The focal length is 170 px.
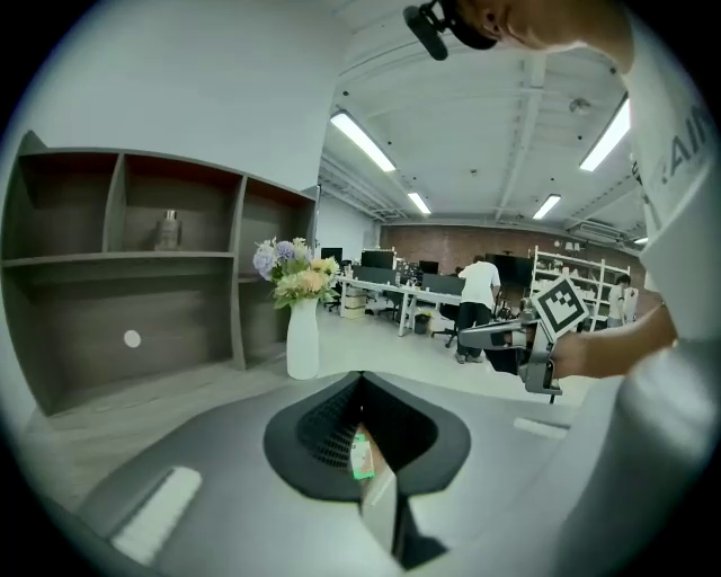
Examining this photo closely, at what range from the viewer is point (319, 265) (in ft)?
1.385

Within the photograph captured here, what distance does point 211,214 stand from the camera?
377mm

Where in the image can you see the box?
[362,453]

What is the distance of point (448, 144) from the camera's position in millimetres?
1758

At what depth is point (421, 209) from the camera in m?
3.561

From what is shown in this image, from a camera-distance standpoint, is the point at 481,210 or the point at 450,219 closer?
the point at 481,210

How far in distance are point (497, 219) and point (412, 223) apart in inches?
92.38

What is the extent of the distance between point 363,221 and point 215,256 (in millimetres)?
5029

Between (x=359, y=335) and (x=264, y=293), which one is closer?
(x=264, y=293)

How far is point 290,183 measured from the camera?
561 mm

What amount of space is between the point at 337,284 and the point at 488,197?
3892 millimetres

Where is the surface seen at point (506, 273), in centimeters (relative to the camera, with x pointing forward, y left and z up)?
(329.4, -353.2, 36.7)

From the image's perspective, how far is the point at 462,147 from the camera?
5.664ft

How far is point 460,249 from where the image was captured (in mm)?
4266

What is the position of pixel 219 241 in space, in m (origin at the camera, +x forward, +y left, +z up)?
(0.415, 0.414, 0.140)

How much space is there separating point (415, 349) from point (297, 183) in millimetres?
2177

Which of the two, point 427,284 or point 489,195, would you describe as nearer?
point 427,284

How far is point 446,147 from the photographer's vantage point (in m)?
1.821
